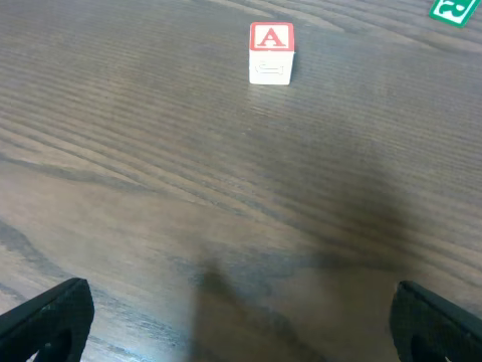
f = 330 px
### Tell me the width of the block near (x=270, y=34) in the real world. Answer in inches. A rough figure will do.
1 inch

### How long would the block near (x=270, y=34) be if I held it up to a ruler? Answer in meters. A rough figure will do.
0.04 meters

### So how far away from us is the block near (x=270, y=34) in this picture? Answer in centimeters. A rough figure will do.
22 centimeters

